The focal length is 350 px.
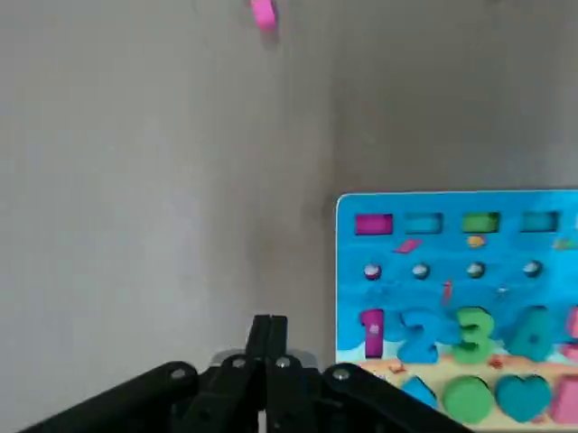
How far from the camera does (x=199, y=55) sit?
0.22 meters

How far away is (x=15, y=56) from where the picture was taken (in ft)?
0.71

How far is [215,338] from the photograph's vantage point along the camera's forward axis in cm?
25.0

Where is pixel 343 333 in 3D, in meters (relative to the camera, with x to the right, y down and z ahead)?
(0.037, 0.079, 0.246)

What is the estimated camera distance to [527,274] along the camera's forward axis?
236 millimetres

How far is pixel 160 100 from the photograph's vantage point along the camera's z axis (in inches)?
8.73

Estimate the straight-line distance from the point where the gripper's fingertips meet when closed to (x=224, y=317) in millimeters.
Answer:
100

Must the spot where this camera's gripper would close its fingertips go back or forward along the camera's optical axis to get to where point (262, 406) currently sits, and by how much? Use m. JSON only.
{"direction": "back", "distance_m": 0.036}

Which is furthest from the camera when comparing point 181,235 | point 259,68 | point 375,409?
point 181,235

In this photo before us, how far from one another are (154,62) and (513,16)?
8.67 inches

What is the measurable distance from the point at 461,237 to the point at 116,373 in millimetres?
263

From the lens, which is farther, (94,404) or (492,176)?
(492,176)

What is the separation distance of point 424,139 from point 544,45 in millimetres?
89

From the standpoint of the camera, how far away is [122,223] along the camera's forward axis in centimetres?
23.6

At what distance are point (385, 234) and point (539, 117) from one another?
0.12 m

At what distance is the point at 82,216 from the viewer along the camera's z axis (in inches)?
9.28

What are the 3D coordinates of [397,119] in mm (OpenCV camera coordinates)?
(68, -65, 221)

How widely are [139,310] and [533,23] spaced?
1.033ft

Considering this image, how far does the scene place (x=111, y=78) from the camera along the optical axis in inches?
8.64

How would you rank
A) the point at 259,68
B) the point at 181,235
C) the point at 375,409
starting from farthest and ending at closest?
the point at 181,235
the point at 259,68
the point at 375,409

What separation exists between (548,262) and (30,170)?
35.2 cm

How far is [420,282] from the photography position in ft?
0.78

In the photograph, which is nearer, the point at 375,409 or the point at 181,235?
the point at 375,409

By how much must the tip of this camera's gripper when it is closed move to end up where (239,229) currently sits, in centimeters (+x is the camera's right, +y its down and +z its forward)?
(-2.6, -4.5, 8.0)

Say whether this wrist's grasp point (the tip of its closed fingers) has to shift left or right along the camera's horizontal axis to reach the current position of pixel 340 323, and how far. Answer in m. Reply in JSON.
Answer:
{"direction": "right", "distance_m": 0.043}

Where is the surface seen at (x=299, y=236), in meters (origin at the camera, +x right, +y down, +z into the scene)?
(0.006, 0.010, 0.236)

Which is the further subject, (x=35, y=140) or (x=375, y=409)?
(x=35, y=140)
